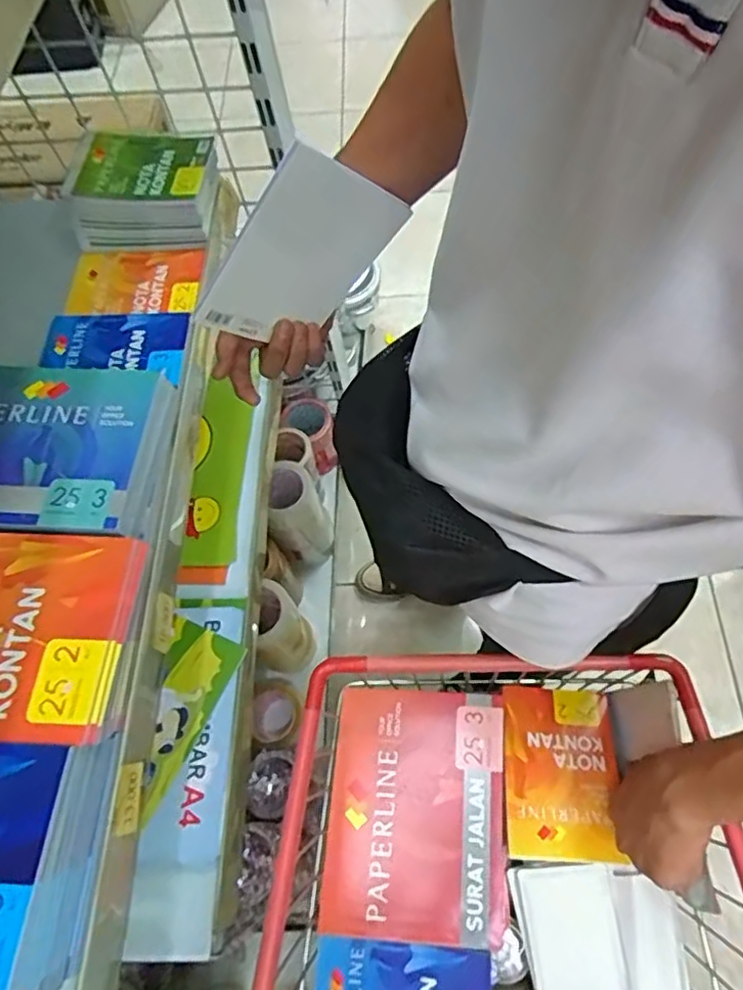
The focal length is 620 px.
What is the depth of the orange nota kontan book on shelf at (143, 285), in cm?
72.8
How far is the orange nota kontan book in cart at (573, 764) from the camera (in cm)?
59.7
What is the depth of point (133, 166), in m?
0.718
